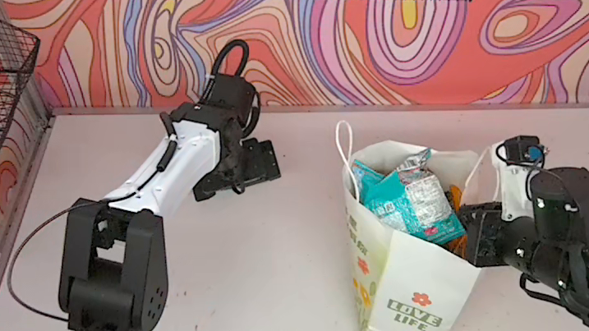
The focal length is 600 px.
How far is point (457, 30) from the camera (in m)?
1.152
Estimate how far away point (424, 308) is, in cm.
79.4
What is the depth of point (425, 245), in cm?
73.0
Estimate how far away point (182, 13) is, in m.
1.112
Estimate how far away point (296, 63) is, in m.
1.202
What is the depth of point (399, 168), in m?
0.803
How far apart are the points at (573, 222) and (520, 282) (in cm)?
13.3
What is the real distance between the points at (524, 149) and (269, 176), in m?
0.411
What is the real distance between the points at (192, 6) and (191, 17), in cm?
2.3
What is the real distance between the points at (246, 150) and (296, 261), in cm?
21.3
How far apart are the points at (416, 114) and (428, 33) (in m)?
0.174
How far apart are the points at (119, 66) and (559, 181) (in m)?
0.900
